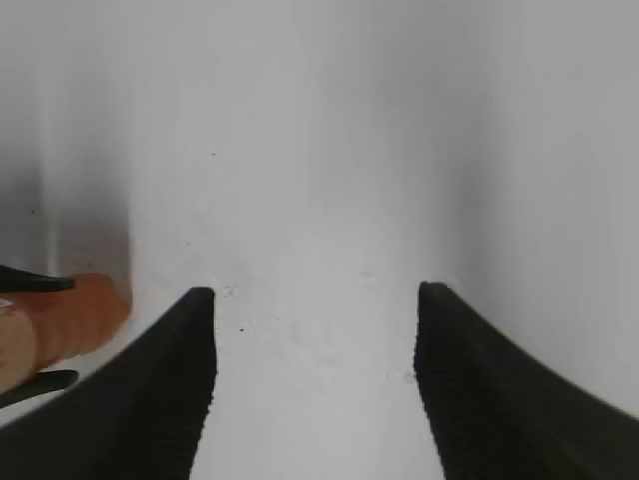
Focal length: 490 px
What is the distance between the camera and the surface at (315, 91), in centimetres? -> Depth: 37.4 centimetres.
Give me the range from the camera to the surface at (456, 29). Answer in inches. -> Somewhere near 14.3 inches.
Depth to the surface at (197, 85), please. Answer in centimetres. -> The surface at (197, 85) sits about 38.2 centimetres away.
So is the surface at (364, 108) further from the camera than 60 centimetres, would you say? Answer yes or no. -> no
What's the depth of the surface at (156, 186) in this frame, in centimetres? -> About 38.8 centimetres from the camera.
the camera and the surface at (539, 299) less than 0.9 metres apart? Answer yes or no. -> yes
